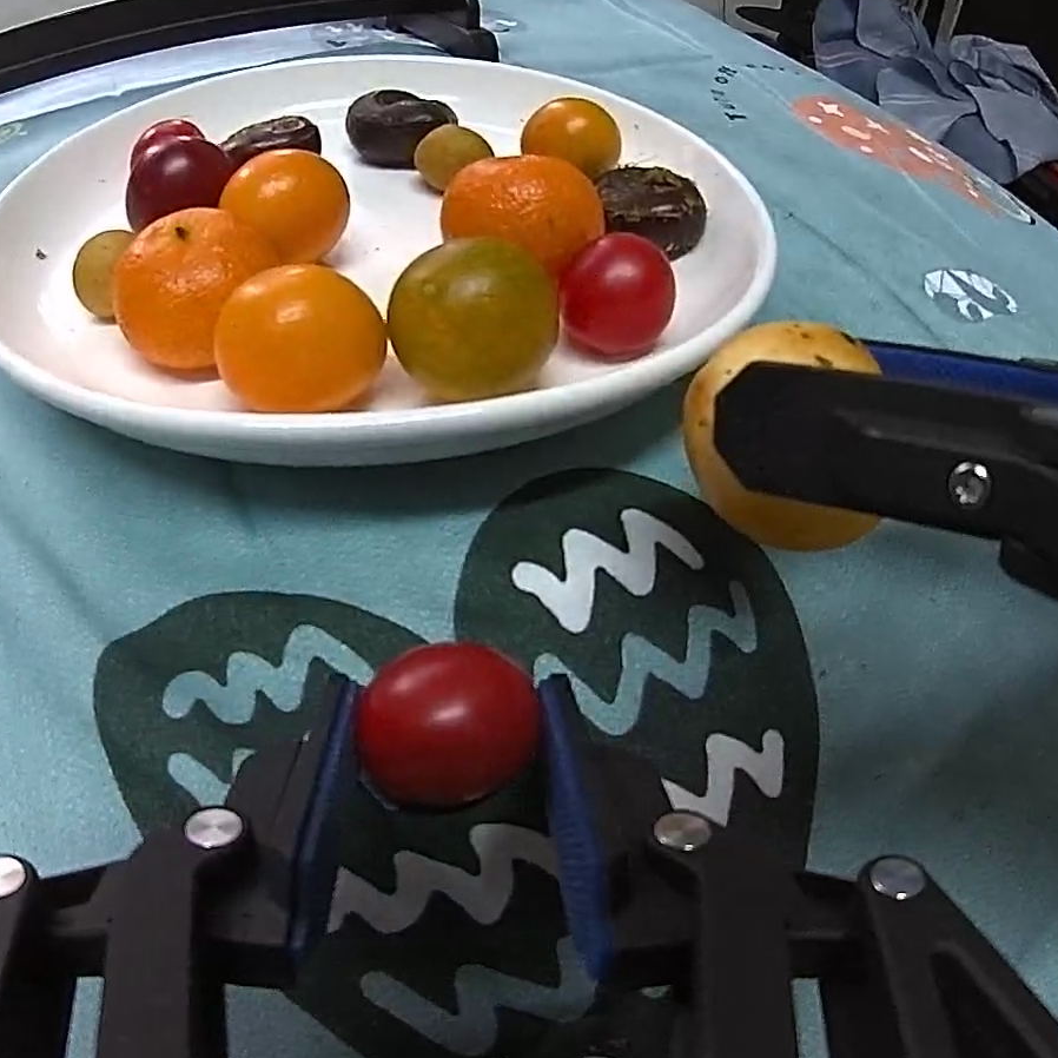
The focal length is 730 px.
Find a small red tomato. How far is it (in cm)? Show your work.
Pixel: (447, 726)
Edge pixels: (355, 726), (539, 726)
Size in the image = 539 − 355 = 184 px
Actual size ≈ 2.9 cm
Distance from the camera = focal length × actual size / size in the image = 730 × 2.9 / 184 = 11.5 cm
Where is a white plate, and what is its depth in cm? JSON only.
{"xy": [28, 322], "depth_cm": 17.8}
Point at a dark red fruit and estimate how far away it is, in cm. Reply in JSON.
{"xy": [185, 172], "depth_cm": 19.7}
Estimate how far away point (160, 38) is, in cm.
34.6
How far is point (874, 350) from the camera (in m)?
0.11
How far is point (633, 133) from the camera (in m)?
0.26
